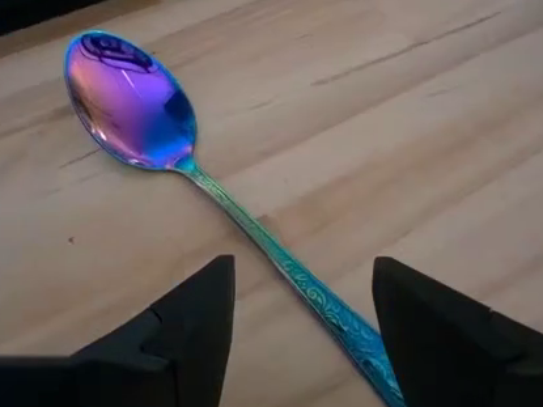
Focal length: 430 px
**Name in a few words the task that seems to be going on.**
Picking up a spoon

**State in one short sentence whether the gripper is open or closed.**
The gripper is open.

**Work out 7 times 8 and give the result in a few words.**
Fifty-six

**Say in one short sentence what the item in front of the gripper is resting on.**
The spoon is on a light wooden surface.

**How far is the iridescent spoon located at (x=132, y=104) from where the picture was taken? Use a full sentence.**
In this image, the depth of the iridescent spoon located at (x=132, y=104) is roughly 0.165 metres.

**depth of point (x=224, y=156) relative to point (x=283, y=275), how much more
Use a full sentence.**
How much farther point (x=224, y=156) is than point (x=283, y=275) from the camera: 0.025 metres.

